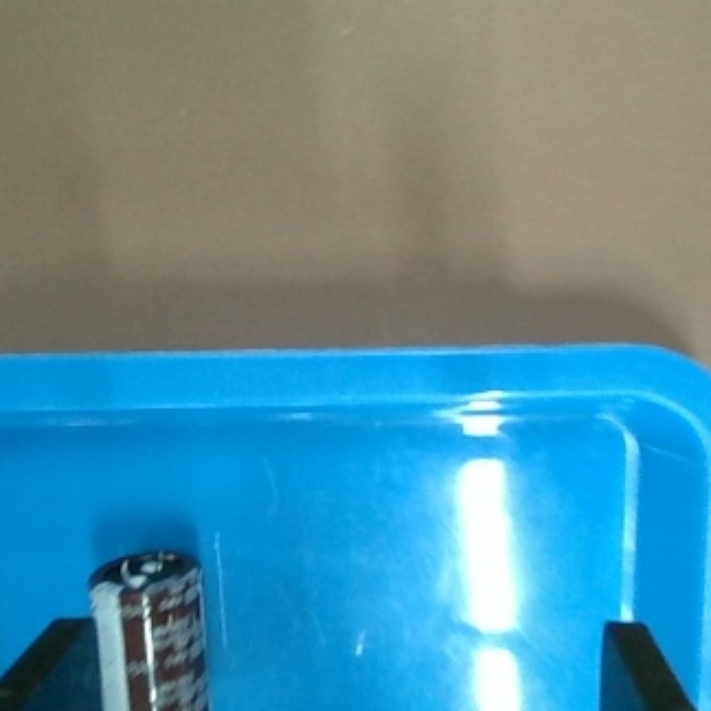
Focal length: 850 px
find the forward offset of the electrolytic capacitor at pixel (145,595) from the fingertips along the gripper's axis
I'd say 54 millimeters.

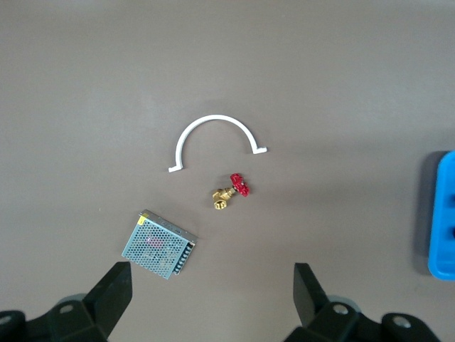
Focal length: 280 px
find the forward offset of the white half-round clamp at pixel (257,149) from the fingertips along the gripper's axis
I'd say 383 millimeters.

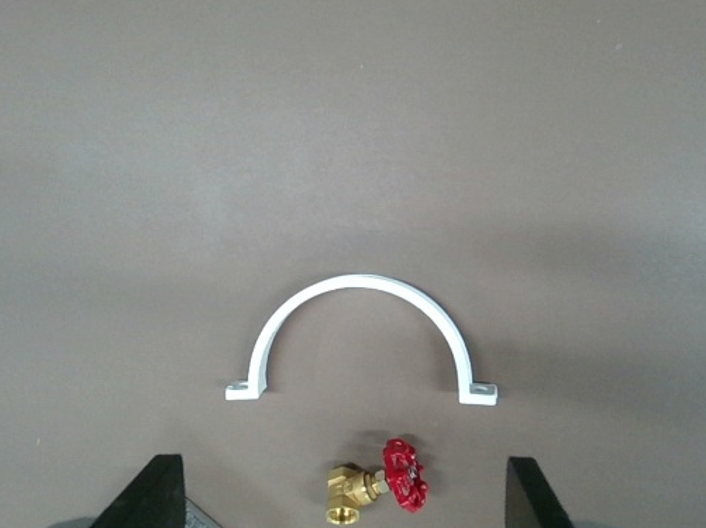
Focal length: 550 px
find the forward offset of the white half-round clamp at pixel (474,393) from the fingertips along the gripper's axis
I'd say 220 millimeters.

